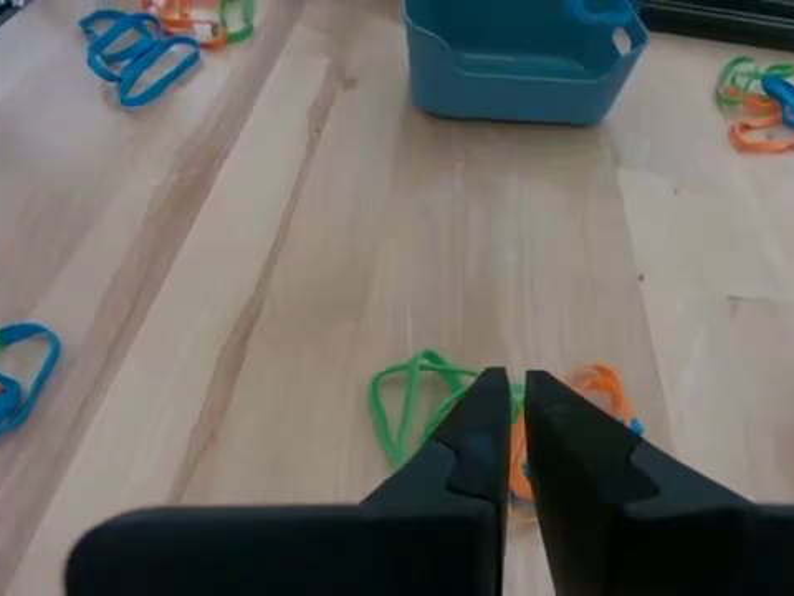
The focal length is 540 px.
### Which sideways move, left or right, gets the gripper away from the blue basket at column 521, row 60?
left

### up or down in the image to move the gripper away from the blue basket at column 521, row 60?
down

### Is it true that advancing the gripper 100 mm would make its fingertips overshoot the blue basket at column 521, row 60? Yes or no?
No.

